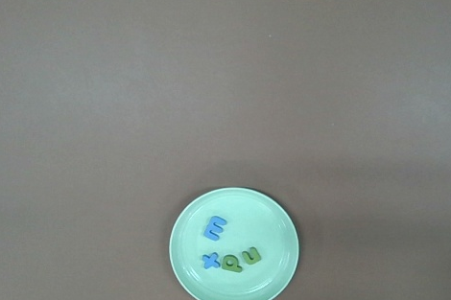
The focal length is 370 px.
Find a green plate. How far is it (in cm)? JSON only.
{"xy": [261, 219], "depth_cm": 58.6}
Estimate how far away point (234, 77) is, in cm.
55.2
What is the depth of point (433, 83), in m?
0.55
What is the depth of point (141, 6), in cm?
53.4
